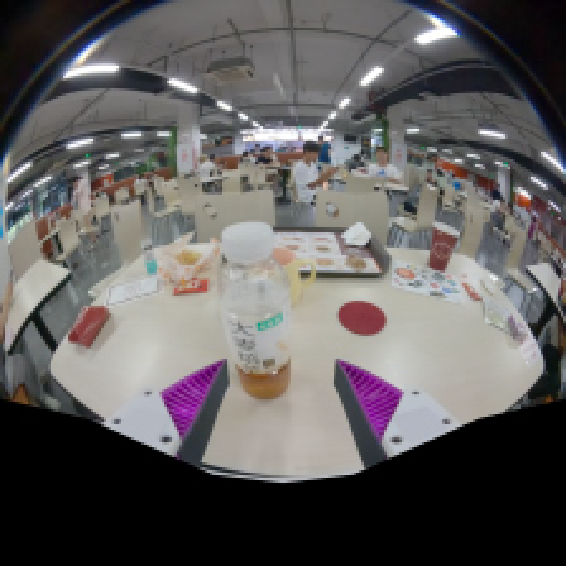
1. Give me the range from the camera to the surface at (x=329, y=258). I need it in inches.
~21.7in
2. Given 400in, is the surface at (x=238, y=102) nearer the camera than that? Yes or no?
yes
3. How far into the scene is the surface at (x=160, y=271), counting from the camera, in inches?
~17.6in
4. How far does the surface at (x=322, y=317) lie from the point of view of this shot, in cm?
~38.3cm
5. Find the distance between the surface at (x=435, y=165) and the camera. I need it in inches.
~211.9in
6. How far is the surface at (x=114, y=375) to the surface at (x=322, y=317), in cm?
~37.9cm
